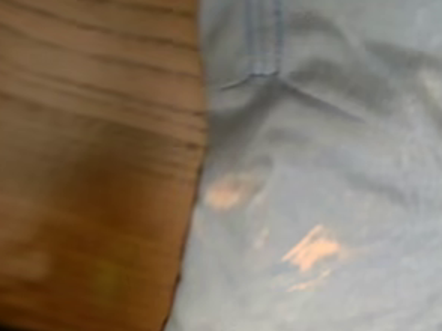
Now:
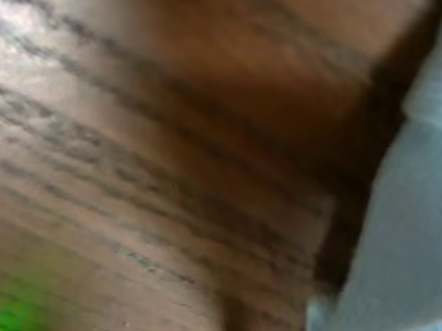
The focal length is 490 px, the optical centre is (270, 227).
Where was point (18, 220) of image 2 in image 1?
[100, 165]
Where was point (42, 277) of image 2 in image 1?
[115, 191]
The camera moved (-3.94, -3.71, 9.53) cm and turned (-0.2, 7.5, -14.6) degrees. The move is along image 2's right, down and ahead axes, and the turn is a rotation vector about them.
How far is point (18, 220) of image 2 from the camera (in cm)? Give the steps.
Same point in image 1: (100, 165)
Lens distortion: small
With the camera's turn undone = (100, 165) rotated by (0.2, -7.5, 14.6) degrees = (48, 108)
Parallax in y = 108 − 220 = -112 px
Pixels from centre = 108 − 227 = -119 px
Depth = (focal length × move down − pixels from centre × move ahead) ÷ parallax = (490 × (-3.71) − (-119) × 9.53) ÷ (-112) = (-1817.9 − (-1134.07)) ÷ (-112) = -683.83 ÷ (-112) = 6.1 cm
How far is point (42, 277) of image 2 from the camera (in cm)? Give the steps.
Same point in image 1: (115, 191)
Lens distortion: small
With the camera's turn undone = (115, 191) rotated by (0.2, -7.5, 14.6) degrees = (57, 139)
Parallax in y = 139 − 277 = -138 px
Pixels from centre = 139 − 227 = -88 px
Depth = (focal length × move down − pixels from centre × move ahead) ÷ parallax = (490 × (-3.71) − (-88) × 9.53) ÷ (-138) = (-1817.9 − (-838.64)) ÷ (-138) = -979.26 ÷ (-138) = 7.1 cm
